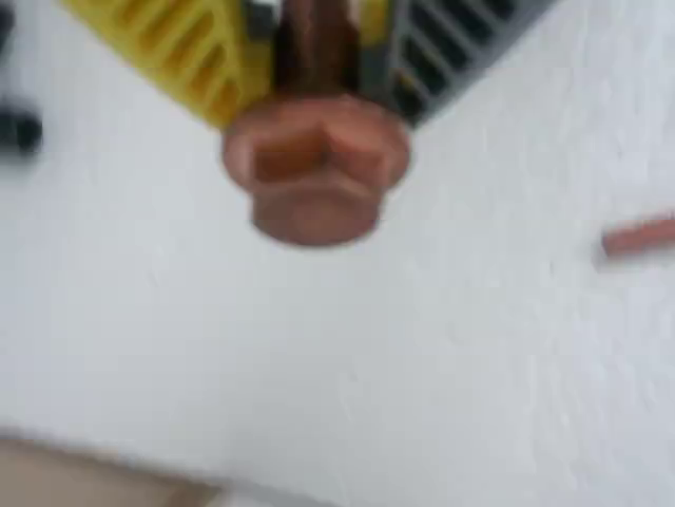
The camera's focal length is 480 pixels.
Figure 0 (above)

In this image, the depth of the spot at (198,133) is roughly 12.3 in.
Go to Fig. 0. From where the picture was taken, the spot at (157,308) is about 11.8 in away.
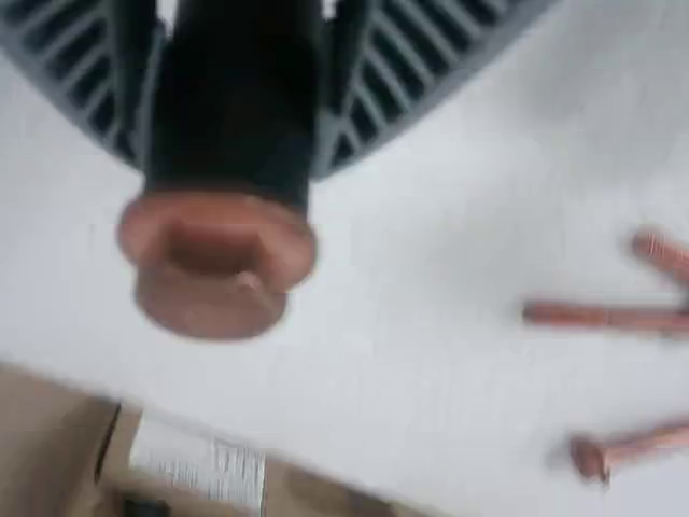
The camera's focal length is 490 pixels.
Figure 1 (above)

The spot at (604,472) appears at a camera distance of 9.7 in.
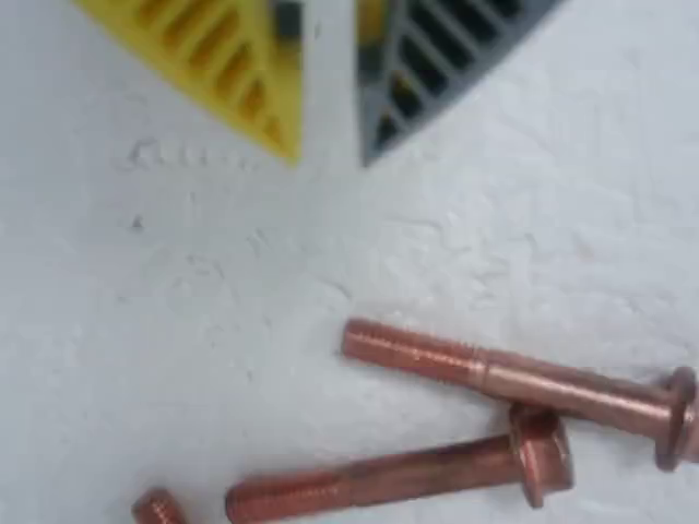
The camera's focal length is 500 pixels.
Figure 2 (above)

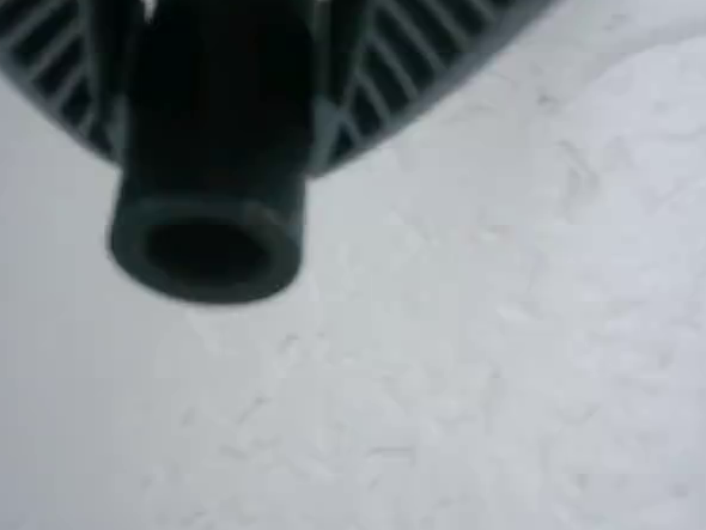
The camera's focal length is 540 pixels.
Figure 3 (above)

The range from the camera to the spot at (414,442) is 10.5 in.
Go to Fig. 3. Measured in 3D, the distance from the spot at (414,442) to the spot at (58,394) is 7.1 in.
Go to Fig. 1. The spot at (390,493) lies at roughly 10.5 in from the camera.
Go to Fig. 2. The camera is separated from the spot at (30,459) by 7.3 in.
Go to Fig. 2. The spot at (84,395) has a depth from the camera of 7.5 in.
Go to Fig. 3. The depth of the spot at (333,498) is 10.6 in.
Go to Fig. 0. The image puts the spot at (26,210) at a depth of 11.6 in.
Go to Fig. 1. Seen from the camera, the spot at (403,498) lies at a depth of 10.4 in.
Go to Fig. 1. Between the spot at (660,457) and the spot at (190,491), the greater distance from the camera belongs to the spot at (190,491).
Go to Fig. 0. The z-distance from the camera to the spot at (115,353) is 11.5 in.
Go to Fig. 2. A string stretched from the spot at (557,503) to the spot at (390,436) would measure 2.4 in.
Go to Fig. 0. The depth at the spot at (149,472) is 11.2 in.
